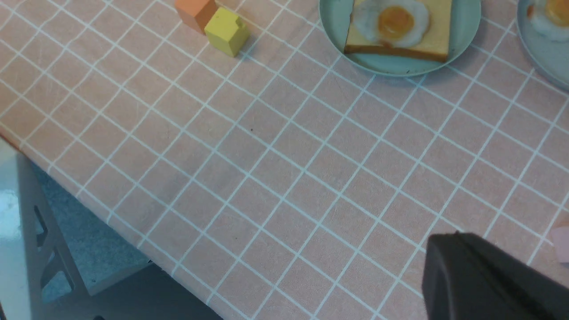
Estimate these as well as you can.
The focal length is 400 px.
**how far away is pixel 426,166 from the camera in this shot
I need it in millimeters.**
I'd estimate 445mm.

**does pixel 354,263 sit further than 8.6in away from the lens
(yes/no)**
yes

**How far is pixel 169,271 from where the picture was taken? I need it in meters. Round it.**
About 0.43m.

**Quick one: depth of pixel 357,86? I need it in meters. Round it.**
0.48m or so.

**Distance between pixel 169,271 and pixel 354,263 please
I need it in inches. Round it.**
I'd say 8in.

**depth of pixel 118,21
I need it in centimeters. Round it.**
Its depth is about 52cm.

